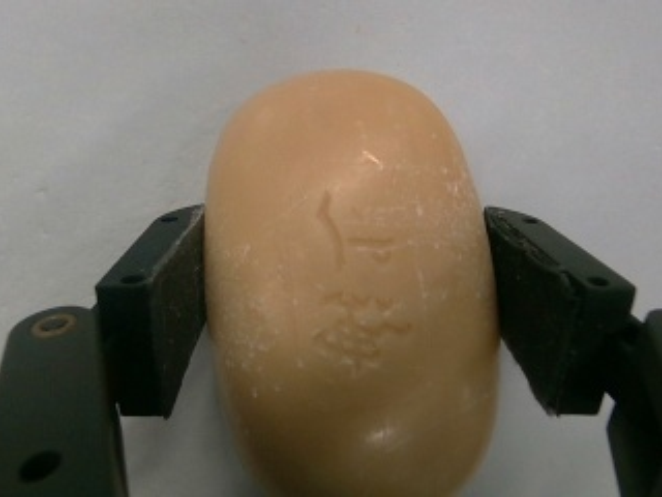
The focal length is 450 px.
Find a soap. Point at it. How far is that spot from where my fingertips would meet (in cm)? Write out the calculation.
Where the fingertips would meet: pixel (336, 229), depth ≈ 10.8 cm
Soap: pixel (348, 272), depth ≈ 7.4 cm
Ahead = object depth - fingertip depth = 7.4 - 10.8 = -3.4 cm
Right of the fingertips ≈ 0.1 cm
Down from the fingertips ≈ 0.8 cm
Straight-line distance = √(ahead² + right² + down²) = √((-3.4)² + 0.1² + 0.8²) = 3.5 cm
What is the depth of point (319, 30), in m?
0.116
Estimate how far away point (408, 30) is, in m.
0.117
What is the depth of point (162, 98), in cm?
11.2
